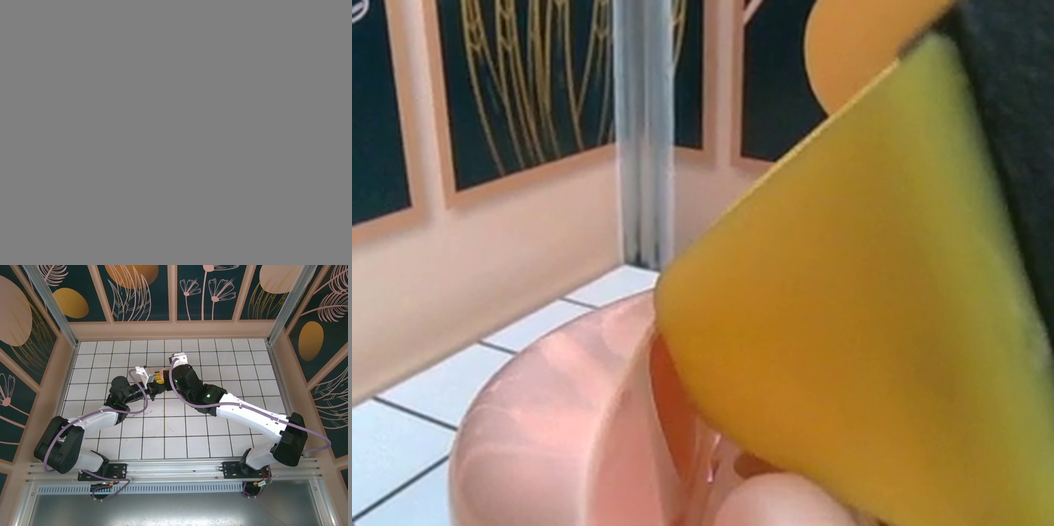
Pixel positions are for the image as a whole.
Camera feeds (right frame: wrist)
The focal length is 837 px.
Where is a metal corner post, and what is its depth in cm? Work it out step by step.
Position in the image: (639, 9)
Opposite edges: (612, 23), (673, 23)
Apparent size = 673 - 612 = 61 px
Real size ≈ 5.8 cm
Distance = focal length × real size / apparent size = 837 × 5.8 / 61 = 79.6 cm
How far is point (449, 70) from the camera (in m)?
0.63
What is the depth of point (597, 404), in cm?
6.3
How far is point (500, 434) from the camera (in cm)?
6.1
